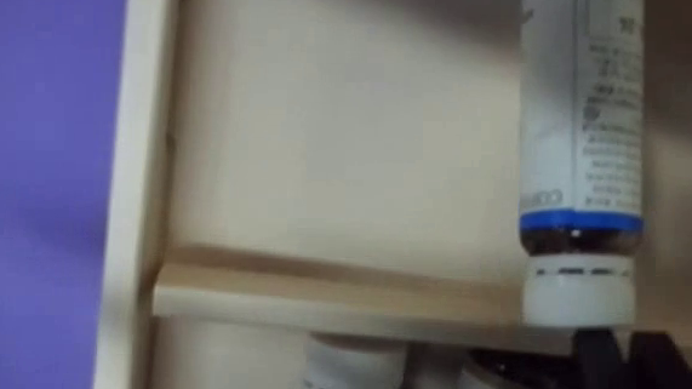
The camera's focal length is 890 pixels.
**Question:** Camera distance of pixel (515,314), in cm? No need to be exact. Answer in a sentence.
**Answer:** From where the picture was taken, pixel (515,314) is about 18 centimetres away.

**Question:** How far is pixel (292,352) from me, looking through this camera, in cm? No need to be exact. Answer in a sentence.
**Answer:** From the viewpoint of this photo, pixel (292,352) is 20 centimetres away.

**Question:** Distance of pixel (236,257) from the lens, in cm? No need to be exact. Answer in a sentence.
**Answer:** The range from the camera to pixel (236,257) is 19 centimetres.

